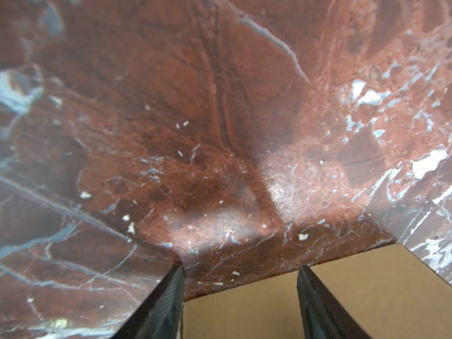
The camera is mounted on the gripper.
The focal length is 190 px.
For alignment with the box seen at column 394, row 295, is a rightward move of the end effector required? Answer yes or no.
Yes
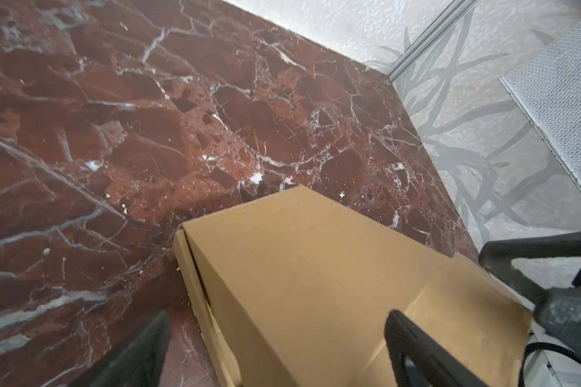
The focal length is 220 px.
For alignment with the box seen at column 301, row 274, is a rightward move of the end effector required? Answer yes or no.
Yes
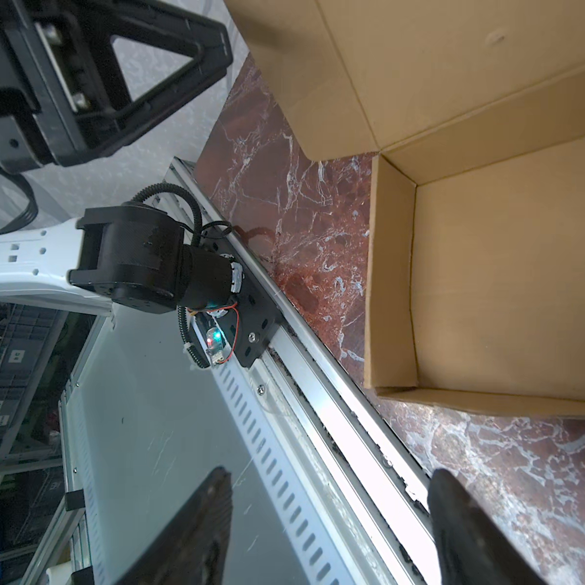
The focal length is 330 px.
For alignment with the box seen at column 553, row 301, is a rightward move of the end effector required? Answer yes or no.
Yes
